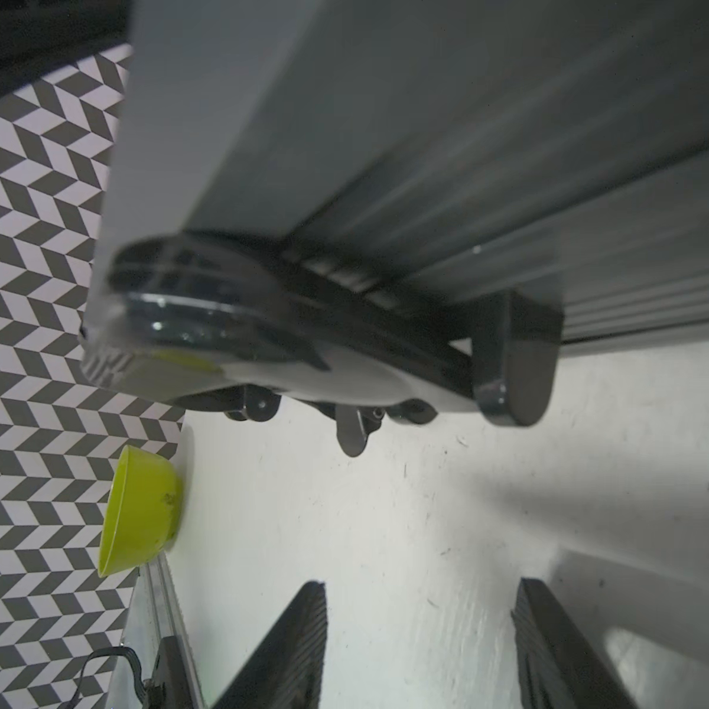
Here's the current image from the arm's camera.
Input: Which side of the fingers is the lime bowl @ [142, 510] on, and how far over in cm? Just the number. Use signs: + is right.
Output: -22.4
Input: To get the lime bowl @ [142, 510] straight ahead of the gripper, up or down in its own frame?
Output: down
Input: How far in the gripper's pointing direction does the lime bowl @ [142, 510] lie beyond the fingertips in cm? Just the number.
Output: 20.2
